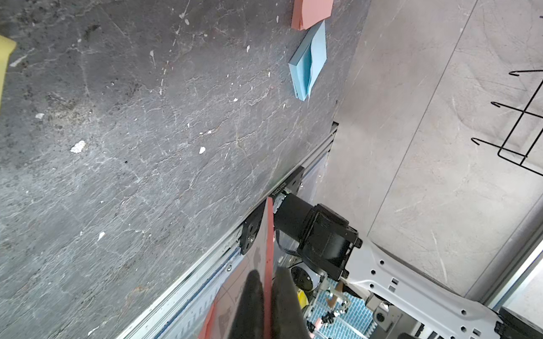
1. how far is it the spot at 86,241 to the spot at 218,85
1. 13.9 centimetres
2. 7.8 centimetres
1
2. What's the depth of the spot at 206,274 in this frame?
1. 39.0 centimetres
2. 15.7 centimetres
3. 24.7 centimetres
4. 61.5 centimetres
1
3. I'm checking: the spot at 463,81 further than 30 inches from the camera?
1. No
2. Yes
1
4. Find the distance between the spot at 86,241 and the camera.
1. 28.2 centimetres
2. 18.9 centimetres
2
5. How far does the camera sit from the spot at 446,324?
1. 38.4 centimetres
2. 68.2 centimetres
1
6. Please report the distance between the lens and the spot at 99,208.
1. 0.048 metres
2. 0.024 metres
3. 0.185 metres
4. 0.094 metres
3
